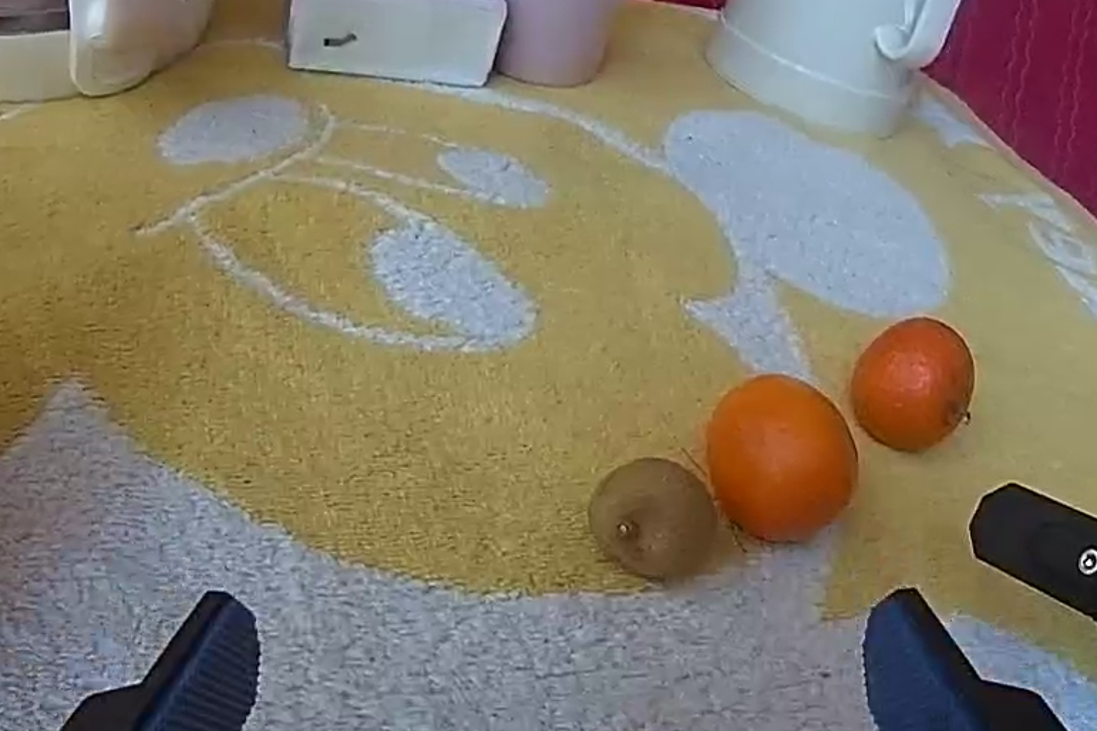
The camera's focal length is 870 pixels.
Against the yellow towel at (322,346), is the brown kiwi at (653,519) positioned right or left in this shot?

Right.

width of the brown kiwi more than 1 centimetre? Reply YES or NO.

YES.

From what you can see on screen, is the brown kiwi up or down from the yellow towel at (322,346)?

Down.

